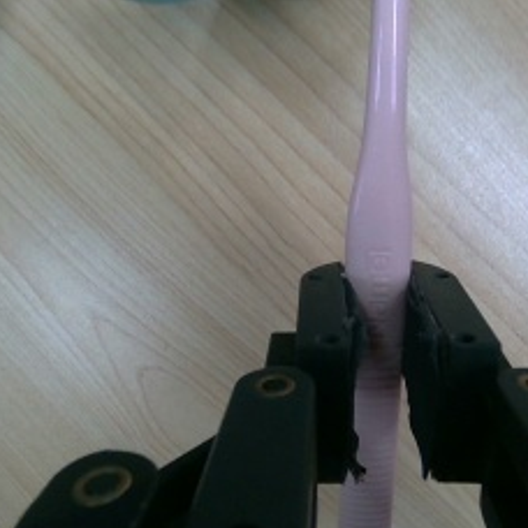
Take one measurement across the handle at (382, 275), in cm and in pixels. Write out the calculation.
True size ~ 1.2 cm
Edges: (345, 274), (407, 276)
Size in pixels = sqrt((407 - 345)**2 + (276 - 274)**2) = 62 px
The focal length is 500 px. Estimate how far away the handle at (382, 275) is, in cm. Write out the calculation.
Distance from the camera = focal length * true size / size in pixels = 500 * 1.2 / 62 = 9.7 cm
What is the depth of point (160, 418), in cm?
20.0
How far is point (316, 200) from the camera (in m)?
0.18
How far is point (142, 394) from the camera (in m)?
0.20
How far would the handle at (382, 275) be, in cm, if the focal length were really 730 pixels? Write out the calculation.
Distance from the camera = focal length * true size / size in pixels = 730 * 1.2 / 62 = 14.1 cm
